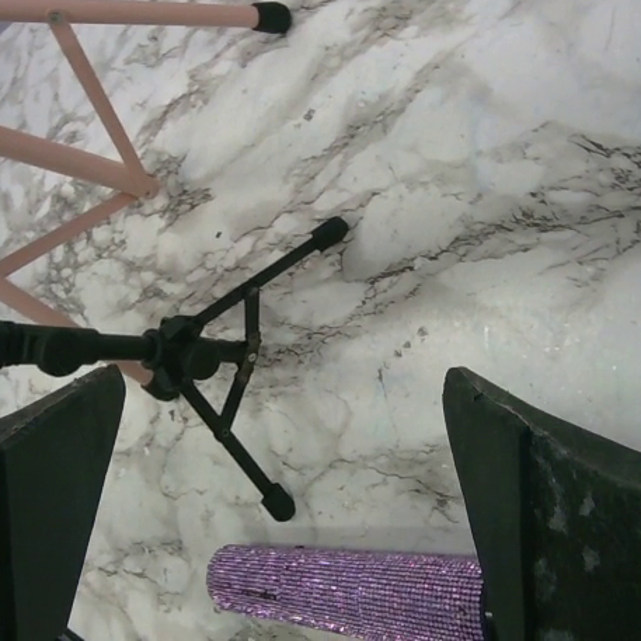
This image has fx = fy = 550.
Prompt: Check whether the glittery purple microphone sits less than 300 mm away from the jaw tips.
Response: yes

